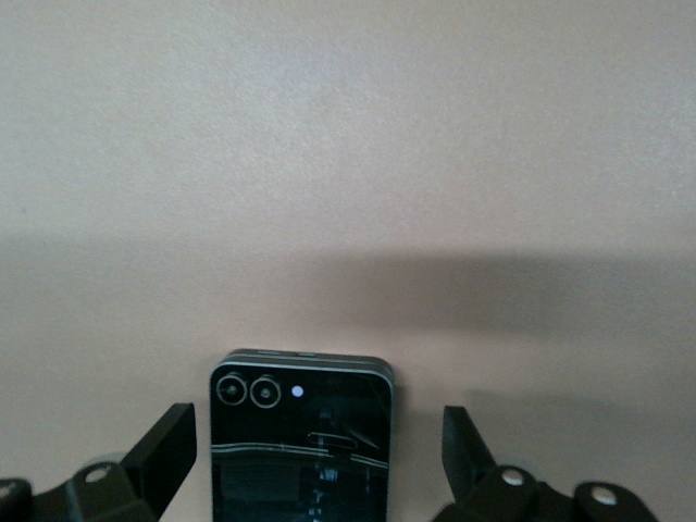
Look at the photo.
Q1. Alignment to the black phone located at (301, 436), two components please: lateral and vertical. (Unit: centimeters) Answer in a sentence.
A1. Move 0.8 centimetres to the left and 0.6 centimetres down to align with the black phone located at (301, 436).

